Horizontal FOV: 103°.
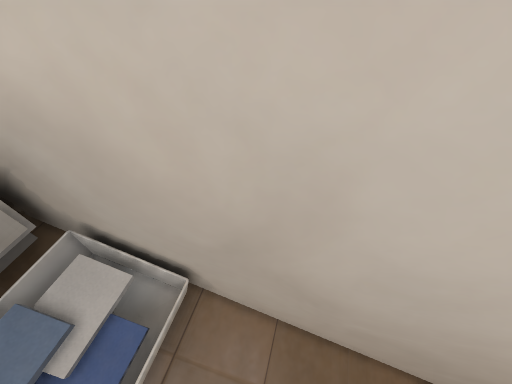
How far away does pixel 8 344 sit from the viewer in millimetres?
490

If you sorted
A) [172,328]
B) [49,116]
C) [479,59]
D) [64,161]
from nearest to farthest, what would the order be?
[479,59] → [49,116] → [64,161] → [172,328]

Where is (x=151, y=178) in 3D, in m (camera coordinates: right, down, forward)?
(-0.169, -0.022, 0.332)

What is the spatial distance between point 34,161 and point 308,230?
556 mm

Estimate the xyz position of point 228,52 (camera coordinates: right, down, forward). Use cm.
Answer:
(-2.1, -10.7, 15.7)

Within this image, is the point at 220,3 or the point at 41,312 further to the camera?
the point at 41,312

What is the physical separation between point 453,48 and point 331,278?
0.39 m

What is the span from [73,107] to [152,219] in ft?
0.88

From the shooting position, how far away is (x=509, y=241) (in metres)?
0.21

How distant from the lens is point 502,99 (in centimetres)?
13.0

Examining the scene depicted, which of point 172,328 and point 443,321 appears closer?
point 443,321

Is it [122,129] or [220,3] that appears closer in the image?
[220,3]

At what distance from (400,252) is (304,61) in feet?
0.90

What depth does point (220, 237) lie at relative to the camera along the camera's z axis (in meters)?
0.43

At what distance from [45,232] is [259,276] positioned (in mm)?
919

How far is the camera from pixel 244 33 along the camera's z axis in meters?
0.14

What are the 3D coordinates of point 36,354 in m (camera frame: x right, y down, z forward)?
(-0.528, 0.391, 0.494)

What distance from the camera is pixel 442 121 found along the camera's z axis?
5.88 inches

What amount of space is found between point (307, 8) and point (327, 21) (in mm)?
14

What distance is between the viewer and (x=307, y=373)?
2.773ft

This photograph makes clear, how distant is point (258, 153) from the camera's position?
22.5cm

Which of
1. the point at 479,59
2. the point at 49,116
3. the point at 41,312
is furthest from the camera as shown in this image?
the point at 41,312

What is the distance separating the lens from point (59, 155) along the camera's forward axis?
0.37 meters
